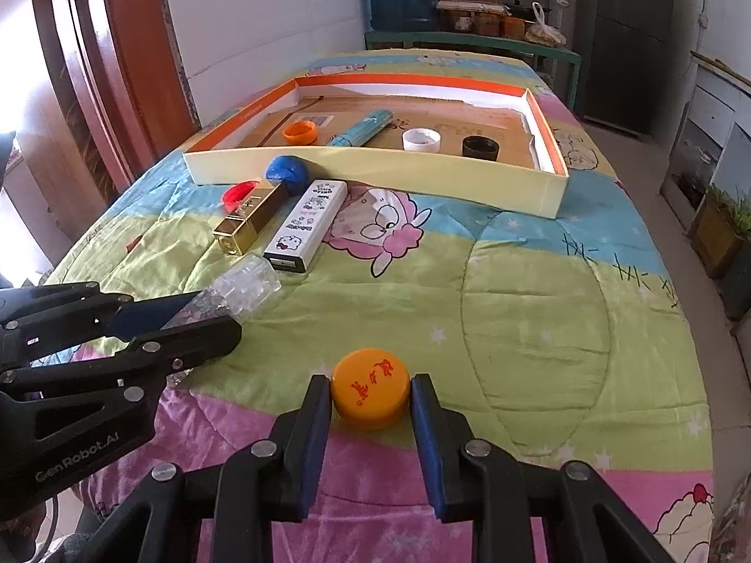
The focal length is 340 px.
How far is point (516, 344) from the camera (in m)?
0.142
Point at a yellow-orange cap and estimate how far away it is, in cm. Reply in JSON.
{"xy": [371, 383], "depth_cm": 11.8}
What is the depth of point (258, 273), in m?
0.157
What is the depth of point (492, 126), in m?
0.286
